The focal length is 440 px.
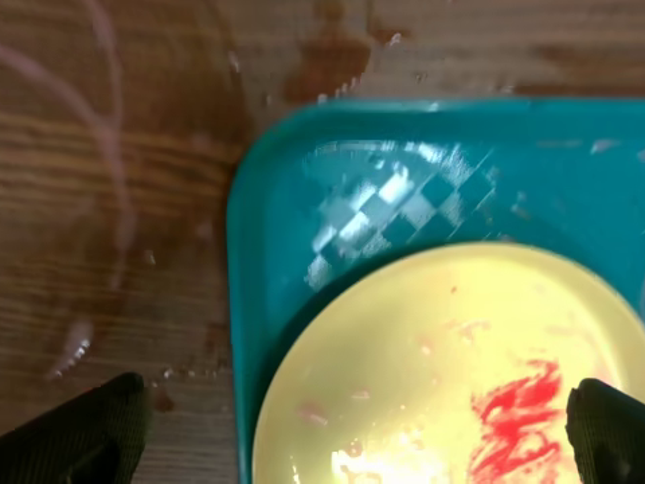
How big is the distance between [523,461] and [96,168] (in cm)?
23.4

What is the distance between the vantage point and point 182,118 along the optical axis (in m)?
0.186

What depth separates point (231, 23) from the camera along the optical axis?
0.183m

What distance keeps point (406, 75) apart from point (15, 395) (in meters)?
0.215

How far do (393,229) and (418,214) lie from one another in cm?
1.3

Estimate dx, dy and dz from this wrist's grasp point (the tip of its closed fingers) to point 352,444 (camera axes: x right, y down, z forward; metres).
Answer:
(0.006, 0.058, 0.103)

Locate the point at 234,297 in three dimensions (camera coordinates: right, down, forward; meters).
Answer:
(-0.035, 0.022, 0.180)

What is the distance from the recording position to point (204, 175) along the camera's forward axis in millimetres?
188

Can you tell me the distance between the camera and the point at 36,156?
184mm

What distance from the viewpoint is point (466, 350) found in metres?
0.195

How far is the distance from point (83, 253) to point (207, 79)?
0.088m

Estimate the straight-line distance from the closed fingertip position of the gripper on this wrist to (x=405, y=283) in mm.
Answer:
98

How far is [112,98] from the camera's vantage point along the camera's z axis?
18.3 centimetres

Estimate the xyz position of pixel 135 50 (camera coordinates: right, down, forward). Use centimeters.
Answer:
(-7.5, -7.7, 18.2)

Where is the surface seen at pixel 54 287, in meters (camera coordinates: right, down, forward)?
(-0.110, 0.019, 0.190)

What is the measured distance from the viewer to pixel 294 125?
0.171 metres

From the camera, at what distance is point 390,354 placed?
0.193 metres

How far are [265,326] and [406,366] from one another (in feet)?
0.215

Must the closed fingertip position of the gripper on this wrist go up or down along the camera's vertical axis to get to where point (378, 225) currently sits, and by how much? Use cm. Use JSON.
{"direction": "up", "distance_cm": 4.1}

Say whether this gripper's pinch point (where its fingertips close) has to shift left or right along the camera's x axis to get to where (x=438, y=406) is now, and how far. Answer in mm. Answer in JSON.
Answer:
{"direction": "right", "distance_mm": 46}

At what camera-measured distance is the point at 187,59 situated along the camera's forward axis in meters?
0.183

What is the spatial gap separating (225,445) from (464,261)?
0.444ft
